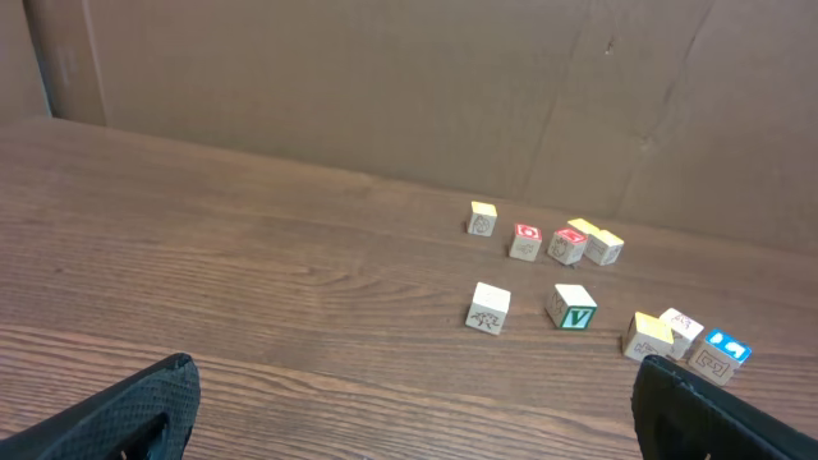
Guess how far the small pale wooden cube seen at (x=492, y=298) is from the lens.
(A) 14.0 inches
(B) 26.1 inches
A
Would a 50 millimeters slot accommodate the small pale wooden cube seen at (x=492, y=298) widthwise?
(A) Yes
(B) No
A
